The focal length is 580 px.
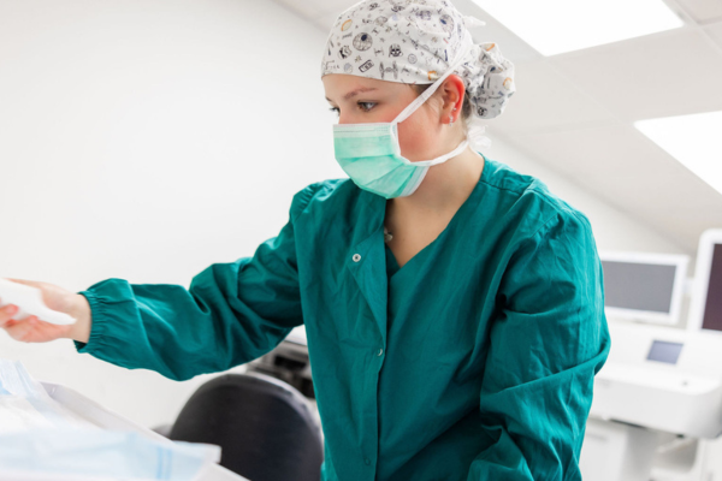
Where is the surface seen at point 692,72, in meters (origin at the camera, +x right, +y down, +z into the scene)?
(1.45, -0.74, 2.55)

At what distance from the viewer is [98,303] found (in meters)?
0.92

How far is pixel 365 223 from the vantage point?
104cm

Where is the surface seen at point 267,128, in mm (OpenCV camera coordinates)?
(-433, -523, 2701)

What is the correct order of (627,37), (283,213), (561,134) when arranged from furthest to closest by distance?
(561,134) > (283,213) > (627,37)

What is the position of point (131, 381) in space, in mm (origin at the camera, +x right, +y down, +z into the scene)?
(-913, 563, 2316)

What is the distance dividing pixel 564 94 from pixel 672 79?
20.3 inches

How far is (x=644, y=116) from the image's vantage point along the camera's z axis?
3.03 meters

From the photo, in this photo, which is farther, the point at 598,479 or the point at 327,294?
the point at 598,479

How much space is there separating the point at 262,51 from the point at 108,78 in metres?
0.75

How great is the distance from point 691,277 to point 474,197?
17.8ft

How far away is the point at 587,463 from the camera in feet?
8.09

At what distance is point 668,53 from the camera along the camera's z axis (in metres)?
2.43

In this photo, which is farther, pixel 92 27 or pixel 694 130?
pixel 694 130

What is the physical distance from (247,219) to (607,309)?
189 centimetres

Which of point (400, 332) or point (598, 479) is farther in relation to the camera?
point (598, 479)

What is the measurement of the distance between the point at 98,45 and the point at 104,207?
1.94 feet

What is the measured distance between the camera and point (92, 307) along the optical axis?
910 mm

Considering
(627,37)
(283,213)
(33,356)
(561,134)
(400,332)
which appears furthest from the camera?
(561,134)

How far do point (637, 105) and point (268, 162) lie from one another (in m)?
1.87

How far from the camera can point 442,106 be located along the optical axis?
1009 mm

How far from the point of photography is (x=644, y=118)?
3.06 m

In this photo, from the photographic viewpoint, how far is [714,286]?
2510mm
